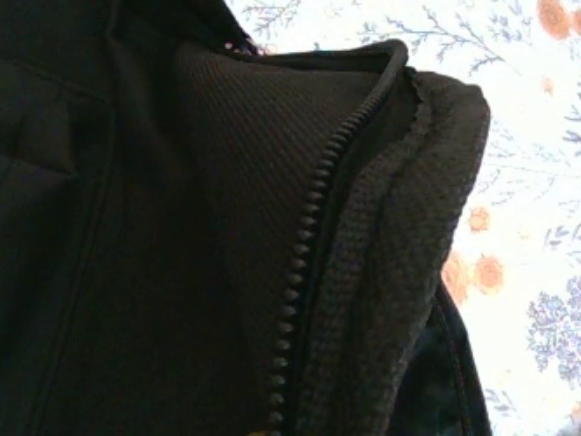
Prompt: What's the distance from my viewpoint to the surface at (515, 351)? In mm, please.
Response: ~465 mm

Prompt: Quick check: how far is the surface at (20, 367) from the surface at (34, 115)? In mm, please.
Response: ~88 mm

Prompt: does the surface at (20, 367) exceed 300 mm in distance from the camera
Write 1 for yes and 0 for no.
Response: 0

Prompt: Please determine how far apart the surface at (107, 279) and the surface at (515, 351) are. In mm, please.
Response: ~327 mm

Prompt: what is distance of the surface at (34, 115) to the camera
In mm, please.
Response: ~240 mm

